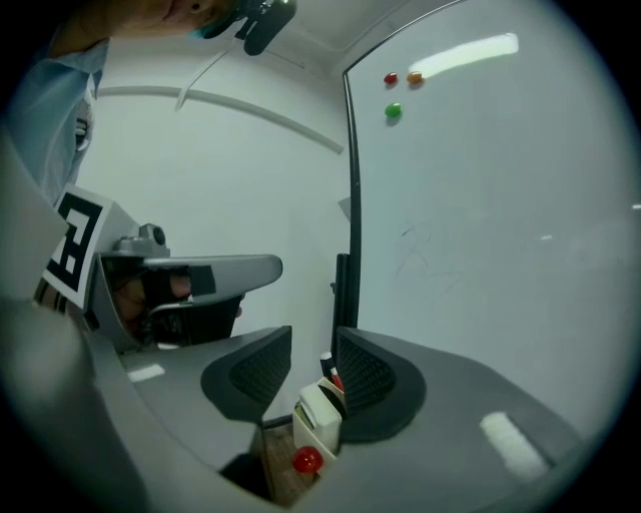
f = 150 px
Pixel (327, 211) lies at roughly 101 cm from the camera.
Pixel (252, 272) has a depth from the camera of 11 cm.
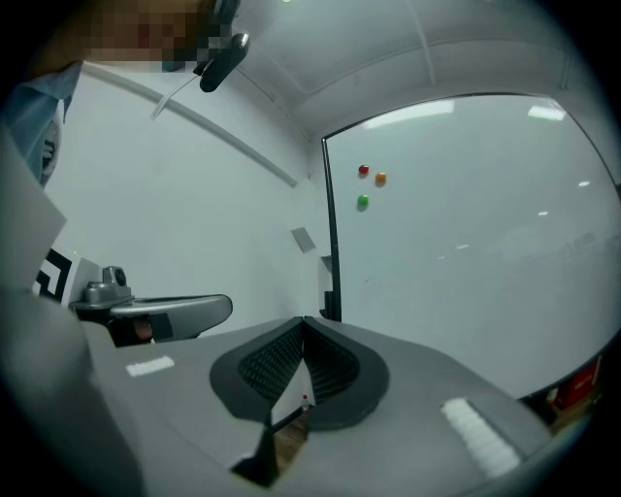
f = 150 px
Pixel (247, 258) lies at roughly 85 cm from the camera.
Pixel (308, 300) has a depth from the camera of 114 cm.
